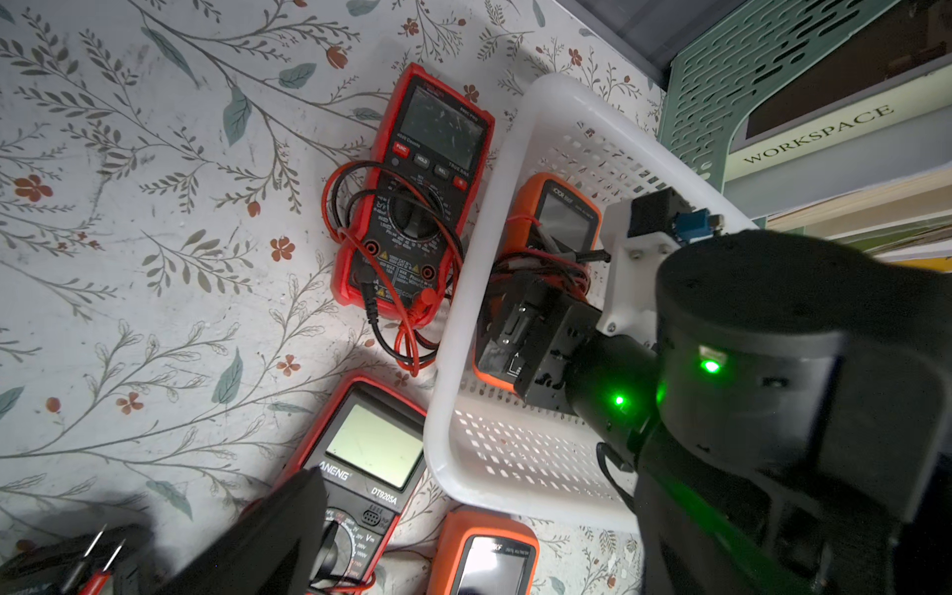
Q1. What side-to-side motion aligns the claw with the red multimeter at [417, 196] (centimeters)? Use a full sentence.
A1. The side offset from the fingertips to the red multimeter at [417, 196] works out to 4 centimeters to the left.

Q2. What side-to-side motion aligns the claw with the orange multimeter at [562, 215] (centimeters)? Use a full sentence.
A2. The side offset from the fingertips to the orange multimeter at [562, 215] works out to 7 centimeters to the right.

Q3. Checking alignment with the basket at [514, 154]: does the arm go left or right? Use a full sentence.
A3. In the photo, the basket at [514, 154] is found to the right of the gripper.

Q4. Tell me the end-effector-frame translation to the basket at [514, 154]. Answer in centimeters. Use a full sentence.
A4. It's 2 centimeters to the right, 7 centimeters up and 16 centimeters forward in the gripper's frame.

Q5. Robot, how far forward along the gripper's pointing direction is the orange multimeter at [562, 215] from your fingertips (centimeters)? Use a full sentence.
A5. To be level with the orange multimeter at [562, 215], the gripper must still advance 23 centimeters.

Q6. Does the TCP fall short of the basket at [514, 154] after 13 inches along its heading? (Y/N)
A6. N

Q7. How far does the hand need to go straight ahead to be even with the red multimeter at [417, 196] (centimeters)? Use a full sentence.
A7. The gripper's remaining advance to be level with the red multimeter at [417, 196] is 17 centimeters.

